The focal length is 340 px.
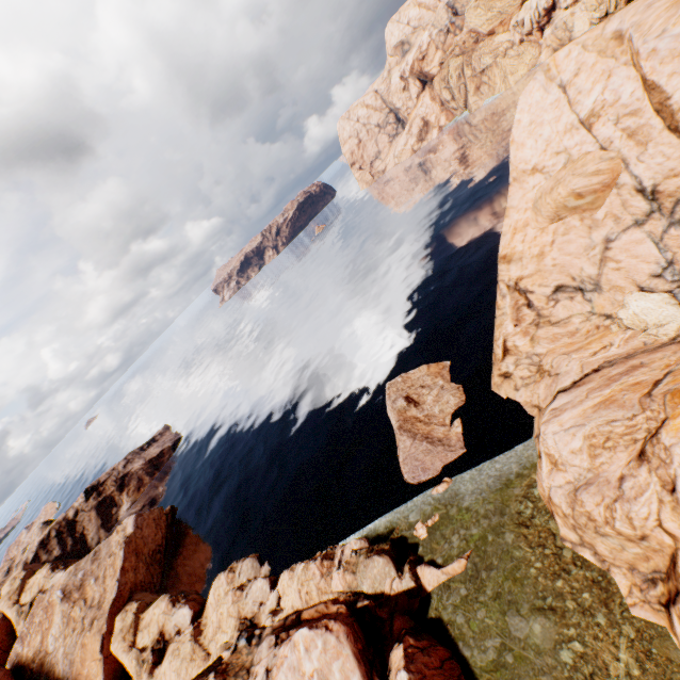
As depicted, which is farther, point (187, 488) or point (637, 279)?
point (187, 488)

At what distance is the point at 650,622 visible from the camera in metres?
14.3

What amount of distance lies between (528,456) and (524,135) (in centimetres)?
2412

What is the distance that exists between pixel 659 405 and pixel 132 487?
95.4m

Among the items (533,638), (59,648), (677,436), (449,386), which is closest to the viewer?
(677,436)

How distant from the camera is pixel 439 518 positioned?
2627 cm

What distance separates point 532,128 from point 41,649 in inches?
3392

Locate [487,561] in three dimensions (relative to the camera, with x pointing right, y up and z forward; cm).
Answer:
(907, -1361, 2099)

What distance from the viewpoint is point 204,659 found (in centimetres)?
2961

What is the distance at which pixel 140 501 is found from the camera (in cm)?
7704

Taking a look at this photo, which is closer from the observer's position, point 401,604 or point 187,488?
point 401,604

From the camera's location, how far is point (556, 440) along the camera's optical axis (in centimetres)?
1968

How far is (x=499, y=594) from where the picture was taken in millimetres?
19063

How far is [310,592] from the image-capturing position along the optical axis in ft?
84.7

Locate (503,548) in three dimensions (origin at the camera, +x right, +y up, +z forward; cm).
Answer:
(1004, -1281, 2095)

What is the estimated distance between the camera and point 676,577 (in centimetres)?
1328

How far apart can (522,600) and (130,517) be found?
5512 centimetres

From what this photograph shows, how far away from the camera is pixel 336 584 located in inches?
999

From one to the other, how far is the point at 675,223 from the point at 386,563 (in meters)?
27.7

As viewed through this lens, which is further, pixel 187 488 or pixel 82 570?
pixel 187 488

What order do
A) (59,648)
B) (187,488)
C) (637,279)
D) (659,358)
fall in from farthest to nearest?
(187,488) → (59,648) → (637,279) → (659,358)

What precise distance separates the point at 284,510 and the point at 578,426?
34.0m

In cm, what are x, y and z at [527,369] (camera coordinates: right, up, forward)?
(1596, -251, 2913)
